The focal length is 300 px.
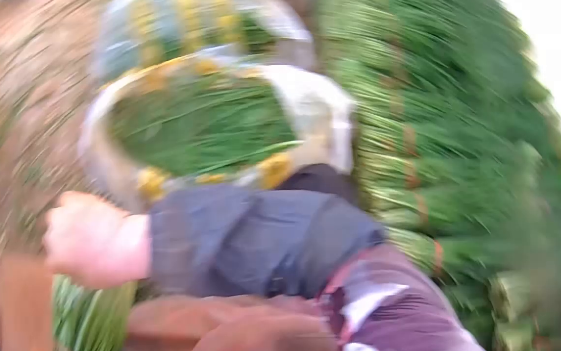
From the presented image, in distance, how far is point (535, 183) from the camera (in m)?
0.66

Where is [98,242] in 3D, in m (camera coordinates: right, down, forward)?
(-0.150, 0.051, 0.212)

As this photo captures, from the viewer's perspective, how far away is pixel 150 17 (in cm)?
70.7

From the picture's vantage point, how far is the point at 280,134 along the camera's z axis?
0.66m

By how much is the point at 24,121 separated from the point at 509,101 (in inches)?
68.51

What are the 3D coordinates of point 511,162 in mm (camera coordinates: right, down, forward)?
(672, -64, 688)

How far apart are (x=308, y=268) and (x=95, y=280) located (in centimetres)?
18.6

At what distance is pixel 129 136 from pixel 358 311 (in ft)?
2.11

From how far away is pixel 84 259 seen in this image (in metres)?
0.21

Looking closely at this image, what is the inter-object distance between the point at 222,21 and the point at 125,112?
0.38 metres

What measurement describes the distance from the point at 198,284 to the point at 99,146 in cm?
54.2

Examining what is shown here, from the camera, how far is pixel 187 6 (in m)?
0.75

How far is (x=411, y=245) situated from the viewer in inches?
22.94

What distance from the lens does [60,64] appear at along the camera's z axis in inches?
36.68

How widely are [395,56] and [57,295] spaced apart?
89.2 cm

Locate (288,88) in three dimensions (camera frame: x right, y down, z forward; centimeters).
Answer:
(1.7, -17.0, 56.9)

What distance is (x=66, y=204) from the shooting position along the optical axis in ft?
0.75

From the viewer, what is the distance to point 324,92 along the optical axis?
21.95 inches
